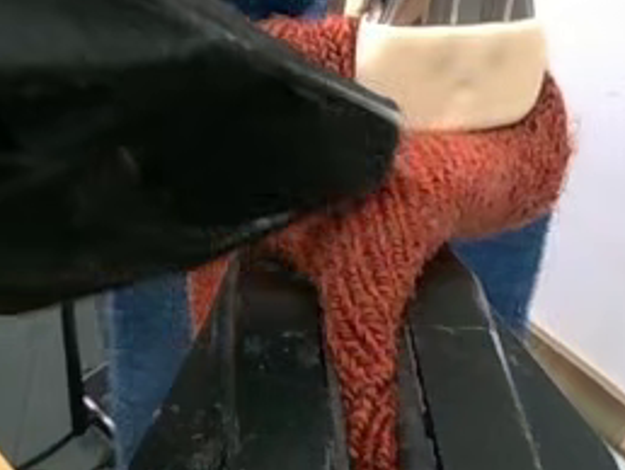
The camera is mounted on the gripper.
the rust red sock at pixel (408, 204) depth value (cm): 8.0
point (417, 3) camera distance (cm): 8.7
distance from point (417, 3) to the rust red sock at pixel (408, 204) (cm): 2.0
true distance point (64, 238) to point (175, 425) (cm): 1.6
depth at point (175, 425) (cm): 6.7
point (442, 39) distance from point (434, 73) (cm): 0.3
